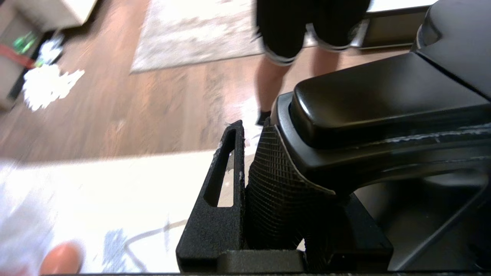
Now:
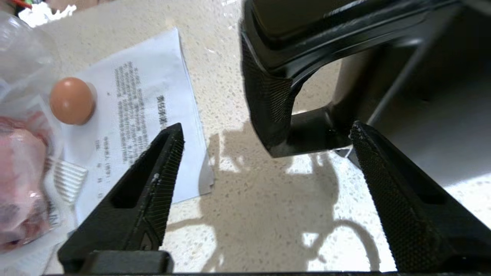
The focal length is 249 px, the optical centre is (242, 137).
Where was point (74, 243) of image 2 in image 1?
on the gripper
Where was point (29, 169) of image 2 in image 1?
out of view
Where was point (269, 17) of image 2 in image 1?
moved
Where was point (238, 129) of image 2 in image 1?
out of view
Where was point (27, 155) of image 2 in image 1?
out of view
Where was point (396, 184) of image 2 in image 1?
on the gripper
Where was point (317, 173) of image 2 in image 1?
out of view
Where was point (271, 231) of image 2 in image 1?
out of view
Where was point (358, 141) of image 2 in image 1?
on the gripper
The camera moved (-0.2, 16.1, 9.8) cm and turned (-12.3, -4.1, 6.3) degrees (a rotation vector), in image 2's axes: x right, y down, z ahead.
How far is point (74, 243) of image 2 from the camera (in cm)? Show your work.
Same point in image 1: it moves with the camera, so can't triangulate
Depth ~ 6.8 cm
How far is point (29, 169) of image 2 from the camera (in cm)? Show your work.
Same point in image 1: out of view, so can't triangulate
Depth ~ 28.2 cm
